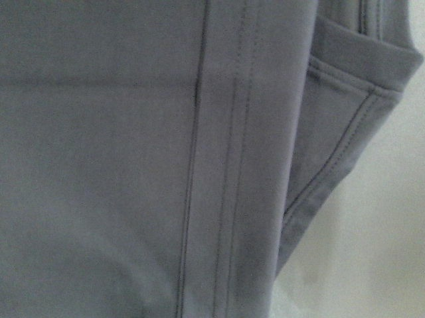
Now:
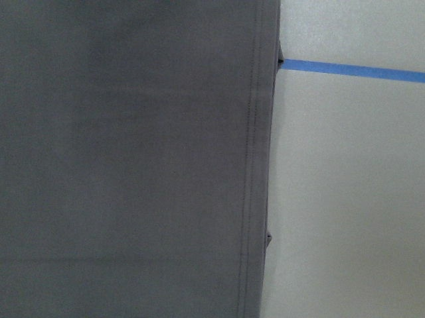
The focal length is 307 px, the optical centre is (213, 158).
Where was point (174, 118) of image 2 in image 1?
out of view
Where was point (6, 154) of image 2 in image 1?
out of view
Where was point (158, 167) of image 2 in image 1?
out of view
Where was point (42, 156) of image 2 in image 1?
out of view
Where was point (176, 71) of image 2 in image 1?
out of view
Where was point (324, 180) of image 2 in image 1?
out of view
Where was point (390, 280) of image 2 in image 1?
out of view
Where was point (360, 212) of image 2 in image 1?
out of view
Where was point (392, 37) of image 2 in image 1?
out of view
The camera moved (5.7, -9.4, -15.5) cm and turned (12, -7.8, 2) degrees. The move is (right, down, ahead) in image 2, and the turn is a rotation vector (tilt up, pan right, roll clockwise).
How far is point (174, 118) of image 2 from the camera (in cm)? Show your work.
Match in image 1: out of view, so can't triangulate
Estimated depth ≈ 29.1 cm
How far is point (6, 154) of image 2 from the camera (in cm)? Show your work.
Match in image 1: out of view, so can't triangulate
Estimated depth ≈ 29.5 cm
